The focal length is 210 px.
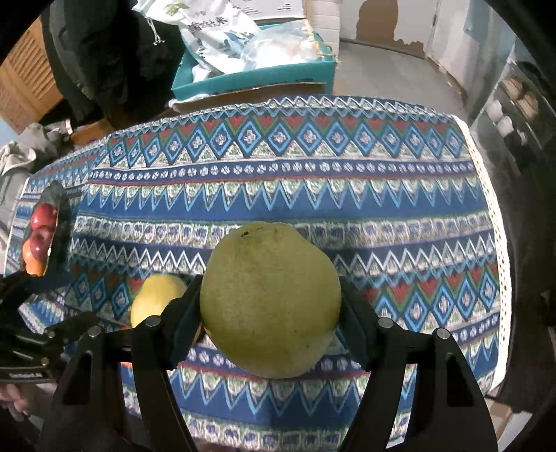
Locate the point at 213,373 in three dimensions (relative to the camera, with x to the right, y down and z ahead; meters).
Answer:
(-0.052, 0.139, 0.162)

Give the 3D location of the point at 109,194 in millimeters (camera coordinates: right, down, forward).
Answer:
(-226, -43, 242)

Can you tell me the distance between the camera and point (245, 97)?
396 mm

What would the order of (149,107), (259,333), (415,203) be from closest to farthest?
(259,333), (415,203), (149,107)

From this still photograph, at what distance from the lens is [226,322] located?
76 mm

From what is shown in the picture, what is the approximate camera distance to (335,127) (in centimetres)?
23.8

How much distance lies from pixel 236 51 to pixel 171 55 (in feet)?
0.655

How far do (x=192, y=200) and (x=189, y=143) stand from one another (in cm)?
8.2

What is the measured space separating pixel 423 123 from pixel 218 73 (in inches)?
16.92

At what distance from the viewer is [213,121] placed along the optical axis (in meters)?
0.248

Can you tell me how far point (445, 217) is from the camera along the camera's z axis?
185 mm

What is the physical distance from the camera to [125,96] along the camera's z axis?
1.426 feet

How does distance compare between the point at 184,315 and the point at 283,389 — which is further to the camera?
the point at 283,389

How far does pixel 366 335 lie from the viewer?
0.065 meters

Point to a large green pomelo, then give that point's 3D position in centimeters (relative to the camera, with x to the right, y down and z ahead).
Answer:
[269,299], at (0.0, 2.6, 7.3)

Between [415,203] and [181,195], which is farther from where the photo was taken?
[181,195]

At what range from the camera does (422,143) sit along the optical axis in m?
0.215

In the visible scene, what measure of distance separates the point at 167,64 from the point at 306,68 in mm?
389
